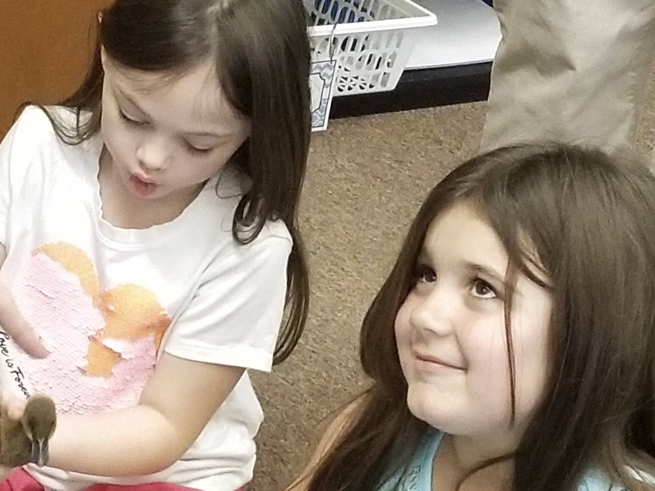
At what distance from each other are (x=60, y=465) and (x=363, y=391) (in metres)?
0.31

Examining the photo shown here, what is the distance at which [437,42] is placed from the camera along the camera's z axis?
2.09m

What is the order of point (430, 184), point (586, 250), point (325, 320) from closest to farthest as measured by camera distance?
1. point (586, 250)
2. point (325, 320)
3. point (430, 184)

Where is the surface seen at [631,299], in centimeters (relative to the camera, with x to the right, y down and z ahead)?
(21, 4, 80)

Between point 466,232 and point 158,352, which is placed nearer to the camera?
point 466,232

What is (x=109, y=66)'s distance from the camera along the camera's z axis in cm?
92

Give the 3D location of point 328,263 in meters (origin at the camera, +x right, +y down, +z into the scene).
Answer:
(0.00, 0.02, 1.57)

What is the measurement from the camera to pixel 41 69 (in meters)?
1.42

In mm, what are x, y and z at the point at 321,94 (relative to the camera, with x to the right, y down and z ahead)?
(-9, -240, 1825)

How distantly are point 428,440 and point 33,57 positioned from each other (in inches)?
29.6

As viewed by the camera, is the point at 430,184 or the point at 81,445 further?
the point at 430,184

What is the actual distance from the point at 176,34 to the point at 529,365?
0.36 metres

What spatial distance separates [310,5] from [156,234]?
1134 mm

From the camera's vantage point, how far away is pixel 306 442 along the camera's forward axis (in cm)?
127

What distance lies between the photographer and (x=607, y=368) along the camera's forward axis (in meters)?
0.80

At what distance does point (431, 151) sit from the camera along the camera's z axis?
1.88 metres

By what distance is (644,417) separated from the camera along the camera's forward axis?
0.85 meters

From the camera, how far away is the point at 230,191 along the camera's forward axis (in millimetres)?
991

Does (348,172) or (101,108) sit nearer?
(101,108)

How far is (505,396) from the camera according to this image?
80 centimetres

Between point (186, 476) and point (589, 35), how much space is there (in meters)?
0.59

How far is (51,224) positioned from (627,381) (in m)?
0.50

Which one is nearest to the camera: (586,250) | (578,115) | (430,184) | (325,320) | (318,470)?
(586,250)
